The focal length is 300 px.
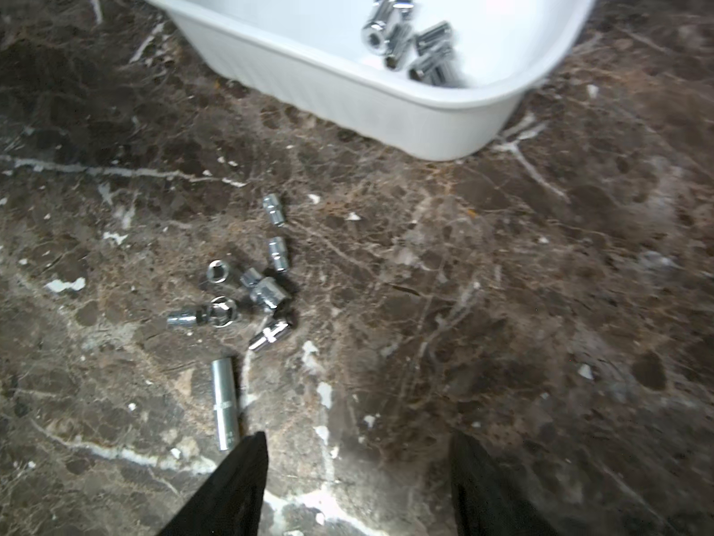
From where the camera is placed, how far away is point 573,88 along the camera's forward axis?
18.9 centimetres

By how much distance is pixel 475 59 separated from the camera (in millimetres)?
192

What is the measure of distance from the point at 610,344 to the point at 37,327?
1.143ft

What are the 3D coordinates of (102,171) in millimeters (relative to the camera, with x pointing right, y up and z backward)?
(-188, 66, -221)

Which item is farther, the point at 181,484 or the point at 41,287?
the point at 41,287

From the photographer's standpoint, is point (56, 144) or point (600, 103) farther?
point (56, 144)

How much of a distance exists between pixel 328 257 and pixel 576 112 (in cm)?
17.2

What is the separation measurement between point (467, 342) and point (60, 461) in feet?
0.823

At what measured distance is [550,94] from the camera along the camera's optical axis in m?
0.190

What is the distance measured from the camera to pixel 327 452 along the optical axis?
16.1cm

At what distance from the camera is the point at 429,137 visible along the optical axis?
0.159 meters

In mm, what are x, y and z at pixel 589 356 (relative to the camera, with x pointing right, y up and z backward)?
(120, -43, -156)

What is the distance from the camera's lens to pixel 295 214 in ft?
0.637

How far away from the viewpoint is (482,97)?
0.396ft

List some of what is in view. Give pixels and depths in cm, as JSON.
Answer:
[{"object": "loose sockets", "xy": [270, 295], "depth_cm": 16.8}]

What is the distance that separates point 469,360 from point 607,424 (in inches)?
2.72

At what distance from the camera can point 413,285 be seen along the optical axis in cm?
17.5

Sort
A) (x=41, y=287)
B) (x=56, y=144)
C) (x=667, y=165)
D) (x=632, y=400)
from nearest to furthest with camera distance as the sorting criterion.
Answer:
(x=632, y=400)
(x=667, y=165)
(x=41, y=287)
(x=56, y=144)
